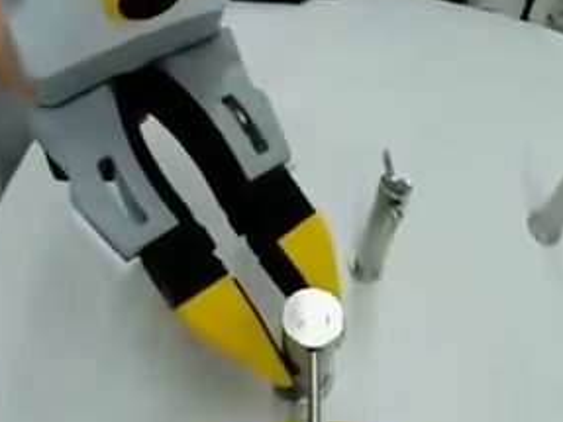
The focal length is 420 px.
Q: Depth to the upright metal pin at (312, 322), please. Report lengths in cm. Tell me briefly.
A: Approximately 11.9 cm.
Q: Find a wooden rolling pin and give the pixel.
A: There isn't a wooden rolling pin in this view.
Q: How far away from the viewer does point (552, 318) sit? Report lengths in cm. Tell me briefly.
A: Maybe 18.8 cm.
